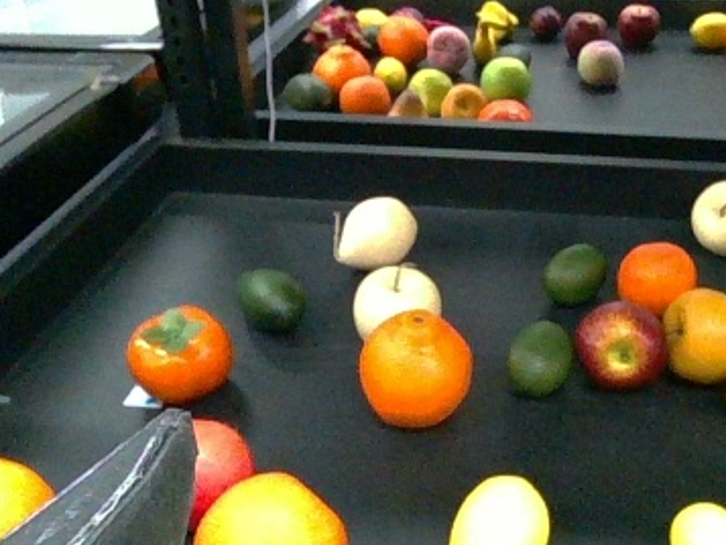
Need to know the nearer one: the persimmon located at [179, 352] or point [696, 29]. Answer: the persimmon located at [179, 352]
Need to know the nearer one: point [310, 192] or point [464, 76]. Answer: point [310, 192]
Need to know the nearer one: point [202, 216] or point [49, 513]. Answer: point [49, 513]
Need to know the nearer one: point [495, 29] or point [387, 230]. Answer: point [387, 230]
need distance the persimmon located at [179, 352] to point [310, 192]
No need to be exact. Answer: around 0.44 m
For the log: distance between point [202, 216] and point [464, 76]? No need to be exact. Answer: around 0.73 m
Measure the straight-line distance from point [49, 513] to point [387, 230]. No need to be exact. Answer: around 0.85 m
